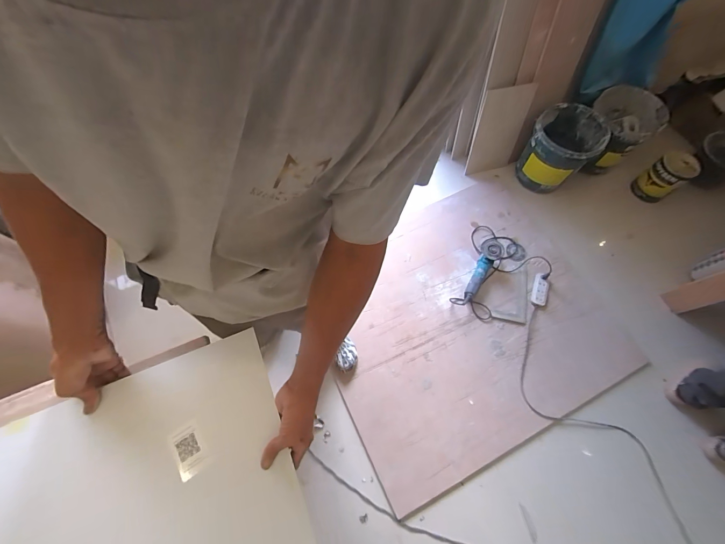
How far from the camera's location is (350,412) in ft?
4.061

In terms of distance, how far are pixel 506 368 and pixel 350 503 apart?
782 mm

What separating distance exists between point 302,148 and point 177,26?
3.79 inches

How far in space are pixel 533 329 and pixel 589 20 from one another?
4.141 ft

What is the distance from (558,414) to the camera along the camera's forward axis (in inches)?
48.05

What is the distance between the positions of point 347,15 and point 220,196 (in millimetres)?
146

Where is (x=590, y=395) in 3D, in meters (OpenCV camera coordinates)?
(0.920, 0.498, 1.260)

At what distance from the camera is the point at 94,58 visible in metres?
0.163

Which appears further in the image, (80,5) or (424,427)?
(424,427)

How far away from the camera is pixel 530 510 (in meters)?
1.130

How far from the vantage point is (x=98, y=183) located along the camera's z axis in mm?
240

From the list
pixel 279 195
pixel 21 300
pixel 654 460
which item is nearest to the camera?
pixel 279 195

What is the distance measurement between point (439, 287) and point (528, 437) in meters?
0.672

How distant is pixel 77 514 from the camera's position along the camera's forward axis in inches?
18.49

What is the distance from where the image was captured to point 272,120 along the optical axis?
208 mm

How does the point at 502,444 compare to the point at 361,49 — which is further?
the point at 502,444

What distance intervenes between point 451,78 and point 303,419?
18.49 inches

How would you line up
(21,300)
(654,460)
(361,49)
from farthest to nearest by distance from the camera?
(654,460), (21,300), (361,49)

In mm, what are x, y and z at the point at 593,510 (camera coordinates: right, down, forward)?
(841, 870, 1136)

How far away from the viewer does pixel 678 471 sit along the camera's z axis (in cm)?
115.2

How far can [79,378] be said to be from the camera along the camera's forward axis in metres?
0.481

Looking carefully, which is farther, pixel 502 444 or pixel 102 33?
pixel 502 444

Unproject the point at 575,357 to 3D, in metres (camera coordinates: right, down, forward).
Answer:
(0.904, 0.365, 1.326)
